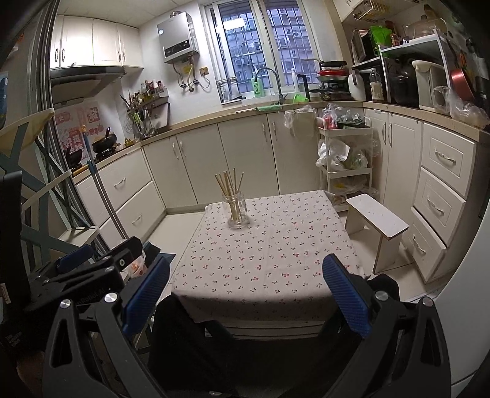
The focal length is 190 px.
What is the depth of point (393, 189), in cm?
90.4
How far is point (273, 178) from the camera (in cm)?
148.3
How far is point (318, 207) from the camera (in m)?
0.68
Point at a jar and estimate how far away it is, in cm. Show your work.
Position in the image: (233, 205)
Edges: (223, 212), (246, 208)
Apparent size = sqrt((246 - 223)^2 + (212 - 208)^2) = 23 px
True size: about 8.7 cm
Distance from the camera = focal length * true size / apparent size = 190 * 8.7 / 23 = 71.9 cm
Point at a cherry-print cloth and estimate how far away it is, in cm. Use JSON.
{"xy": [261, 271], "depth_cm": 47.8}
